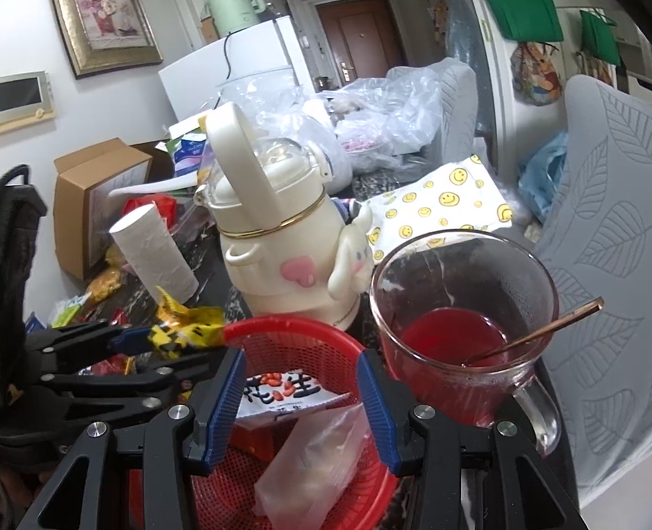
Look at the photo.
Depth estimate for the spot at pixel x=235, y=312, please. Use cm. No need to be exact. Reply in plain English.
The depth of the spot at pixel x=235, y=312 is 31cm.
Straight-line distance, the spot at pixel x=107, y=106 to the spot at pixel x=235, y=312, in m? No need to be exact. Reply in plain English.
The Euclidean distance from the spot at pixel x=107, y=106 to the spot at pixel x=235, y=312 measures 0.84m.
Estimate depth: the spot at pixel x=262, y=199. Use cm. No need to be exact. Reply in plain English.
The spot at pixel x=262, y=199 lies at roughly 15cm from the camera.
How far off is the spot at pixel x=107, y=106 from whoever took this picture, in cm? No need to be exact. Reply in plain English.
Along the camera's viewing axis, the spot at pixel x=107, y=106 is 61cm out.
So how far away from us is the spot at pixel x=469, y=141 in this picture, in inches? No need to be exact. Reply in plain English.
The distance from the camera to the spot at pixel x=469, y=141 is 17in.
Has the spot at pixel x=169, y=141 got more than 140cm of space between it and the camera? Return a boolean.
false
